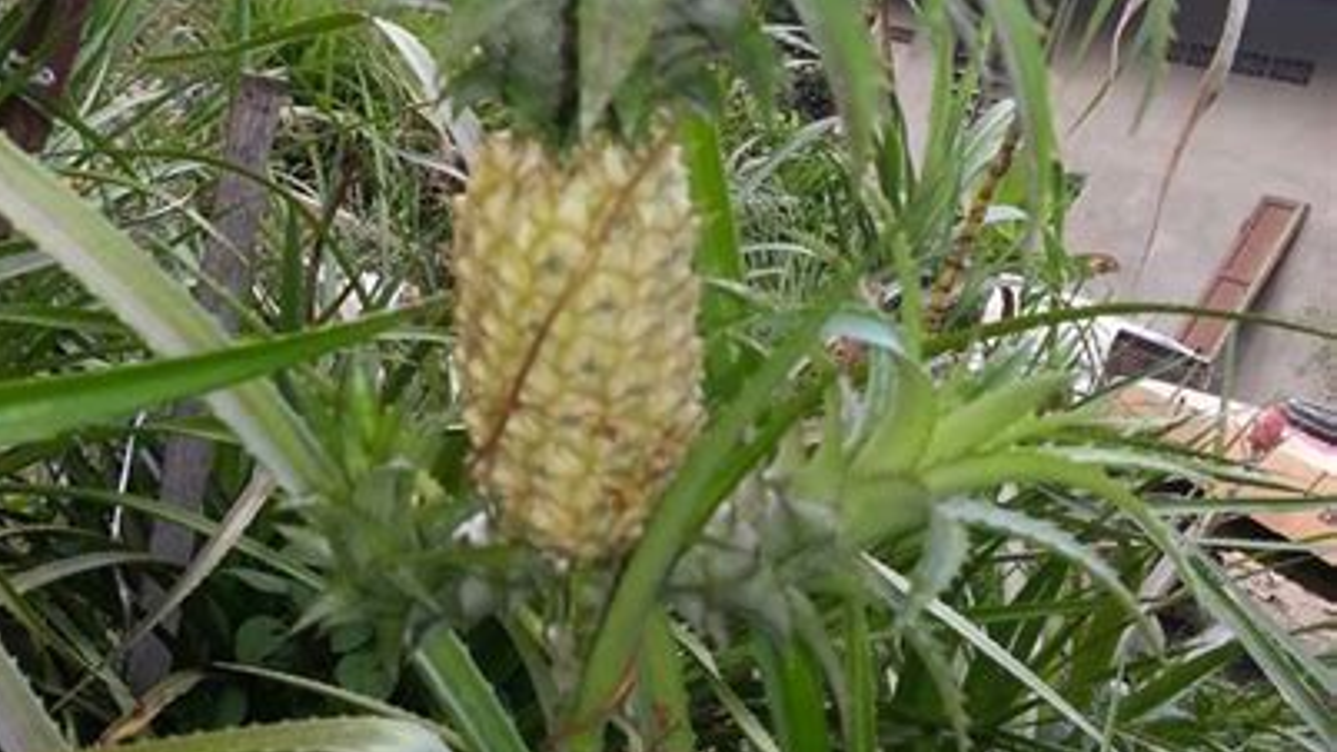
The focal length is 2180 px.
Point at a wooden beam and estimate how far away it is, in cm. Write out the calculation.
Location: (221, 304)
Endpoints: (141, 690), (267, 78)
Apparent size = √((267 − 141)² + (690 − 78)²) = 625 px
Real size ≈ 44.6 cm
Distance from the camera = focal length × real size ÷ apparent size = 2180 × 44.6 ÷ 625 = 155.6 cm
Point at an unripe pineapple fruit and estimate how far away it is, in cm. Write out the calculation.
Location: (577, 334)
Endpoints: (577, 151), (580, 557)
Apparent size = √((580 − 577)² + (557 − 151)²) = 406 px
Real size ≈ 14.8 cm
Distance from the camera = focal length × real size ÷ apparent size = 2180 × 14.8 ÷ 406 = 79.5 cm
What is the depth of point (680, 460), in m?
0.81
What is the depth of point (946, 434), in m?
0.83
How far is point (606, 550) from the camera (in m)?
0.81
